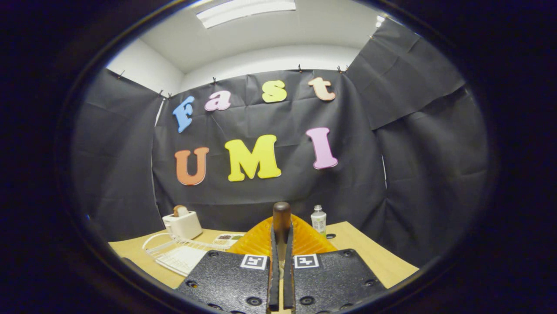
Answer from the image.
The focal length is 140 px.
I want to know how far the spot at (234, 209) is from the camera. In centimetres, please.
That's 81.4 centimetres.
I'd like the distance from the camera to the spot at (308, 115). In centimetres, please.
Its depth is about 94.2 centimetres.
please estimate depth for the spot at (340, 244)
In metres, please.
I'd say 0.447 metres.
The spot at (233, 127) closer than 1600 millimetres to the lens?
Yes
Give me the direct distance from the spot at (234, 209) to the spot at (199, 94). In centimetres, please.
My estimate is 115.0 centimetres.
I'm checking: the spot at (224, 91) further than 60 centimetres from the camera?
Yes
